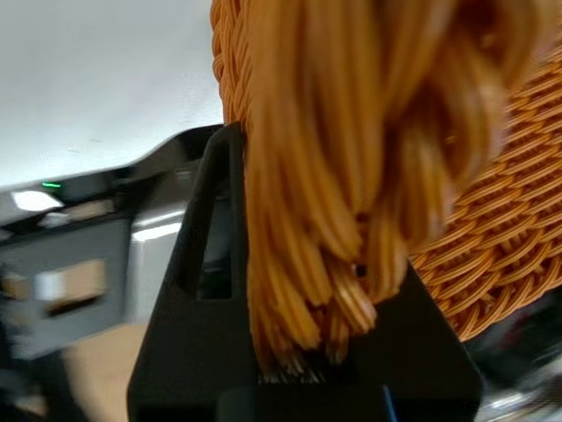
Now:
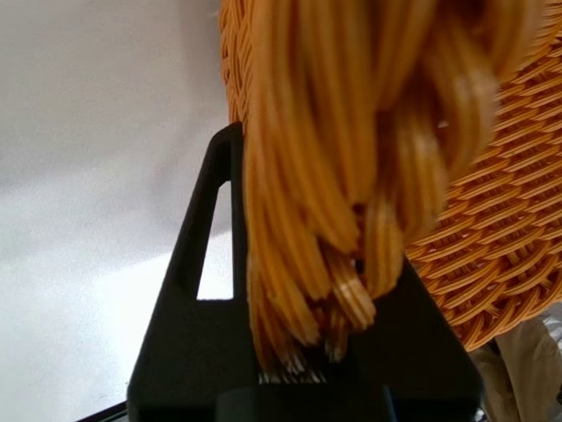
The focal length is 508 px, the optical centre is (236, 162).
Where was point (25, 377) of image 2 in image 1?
[26, 88]
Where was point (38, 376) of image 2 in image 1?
[34, 94]
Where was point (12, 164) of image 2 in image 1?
out of view
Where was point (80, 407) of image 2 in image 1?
[51, 167]
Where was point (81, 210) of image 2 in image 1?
out of view
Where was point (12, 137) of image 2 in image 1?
out of view
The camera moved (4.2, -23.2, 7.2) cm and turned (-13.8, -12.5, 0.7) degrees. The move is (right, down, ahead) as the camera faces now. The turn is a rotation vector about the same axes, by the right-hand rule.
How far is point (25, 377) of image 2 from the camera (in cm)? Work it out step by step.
Match in image 1: (26, 88)
Lens distortion: small
With the camera's turn undone = (26, 88) rotated by (13.8, 12.5, -0.7) degrees = (137, -33)
Disparity in y = -33 - 377 = -410 px
Pixels from centre = -33 - 162 = -195 px
Depth = (focal length · move down - pixels from centre · move ahead) / disparity = (508 · (-23.2) - (-195) · 7.2) / (-410) = (-11785.6 - (-1404)) / (-410) = -10381.6 / (-410) = 25.3 cm
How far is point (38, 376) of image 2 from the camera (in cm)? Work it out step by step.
Match in image 1: (34, 94)
Lens distortion: small
With the camera's turn undone = (34, 94) rotated by (13.8, 12.5, -0.7) degrees = (145, -27)
Disparity in y = -27 - 376 = -403 px
Pixels from centre = -27 - 162 = -189 px
Depth = (focal length · move down - pixels from centre · move ahead) / disparity = (508 · (-23.2) - (-189) · 7.2) / (-403) = (-11785.6 - (-1360.8)) / (-403) = -10424.8 / (-403) = 25.9 cm
